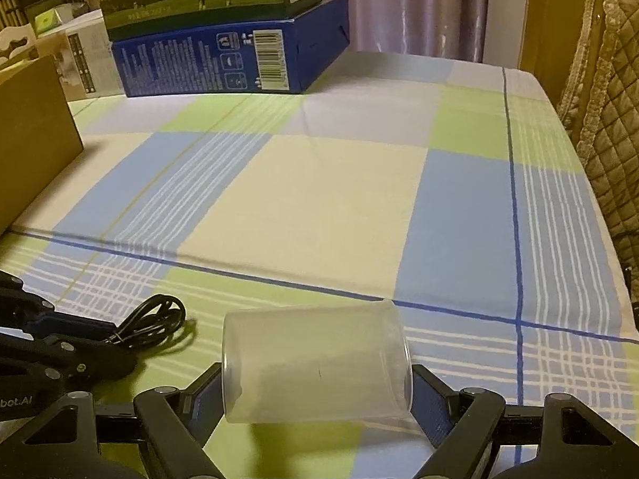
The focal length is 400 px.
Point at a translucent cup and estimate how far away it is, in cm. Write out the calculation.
Location: (316, 365)
Edge pixels: (222, 370), (411, 358)
Size in the image = √((411 - 222)² + (370 - 358)²) = 189 px
True size ≈ 6.0 cm
Distance from the camera = focal length × true size / size in the image = 400 × 6.0 / 189 = 12.7 cm
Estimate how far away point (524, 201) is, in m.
0.27
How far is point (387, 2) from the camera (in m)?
1.12
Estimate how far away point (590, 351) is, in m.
0.19
